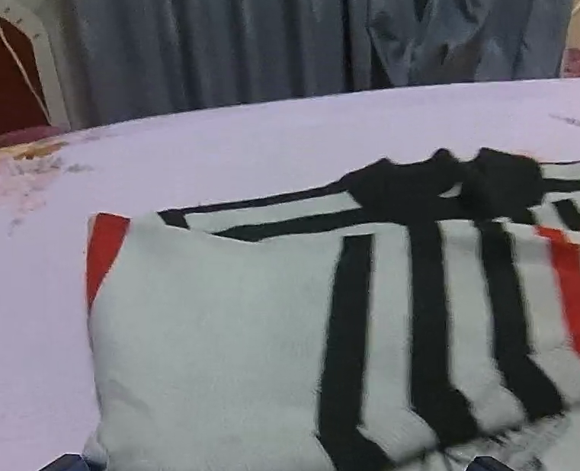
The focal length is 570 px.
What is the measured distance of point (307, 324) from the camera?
256 millimetres

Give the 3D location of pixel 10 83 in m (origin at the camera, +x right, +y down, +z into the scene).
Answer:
(-0.785, -0.459, 1.466)

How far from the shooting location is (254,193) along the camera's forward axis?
0.40 meters

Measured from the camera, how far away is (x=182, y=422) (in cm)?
21.6

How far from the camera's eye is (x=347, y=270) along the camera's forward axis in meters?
0.28

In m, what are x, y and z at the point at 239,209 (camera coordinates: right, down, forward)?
(-0.032, -0.017, 0.369)

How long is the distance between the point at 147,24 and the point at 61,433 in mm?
1422

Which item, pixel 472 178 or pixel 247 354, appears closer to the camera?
pixel 247 354

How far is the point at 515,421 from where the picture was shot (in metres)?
0.21

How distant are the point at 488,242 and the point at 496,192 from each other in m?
0.09

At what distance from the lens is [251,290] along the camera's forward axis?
288 millimetres

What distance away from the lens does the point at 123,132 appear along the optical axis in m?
0.55

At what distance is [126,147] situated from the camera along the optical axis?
0.51 meters

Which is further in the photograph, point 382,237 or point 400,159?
point 400,159

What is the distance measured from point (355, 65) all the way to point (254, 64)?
0.916 ft

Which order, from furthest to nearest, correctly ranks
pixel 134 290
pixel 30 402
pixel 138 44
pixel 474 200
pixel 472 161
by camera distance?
pixel 138 44, pixel 472 161, pixel 474 200, pixel 134 290, pixel 30 402

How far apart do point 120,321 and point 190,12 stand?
1.36m

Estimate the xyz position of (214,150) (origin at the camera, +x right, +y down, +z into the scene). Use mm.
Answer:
(-63, -73, 481)

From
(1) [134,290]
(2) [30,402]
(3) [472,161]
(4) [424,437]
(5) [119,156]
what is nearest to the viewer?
(4) [424,437]

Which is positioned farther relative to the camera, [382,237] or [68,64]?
[68,64]

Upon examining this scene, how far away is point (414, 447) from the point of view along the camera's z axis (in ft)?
0.66

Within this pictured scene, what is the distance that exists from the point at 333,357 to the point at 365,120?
32.1 cm

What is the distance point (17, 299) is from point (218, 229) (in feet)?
0.42
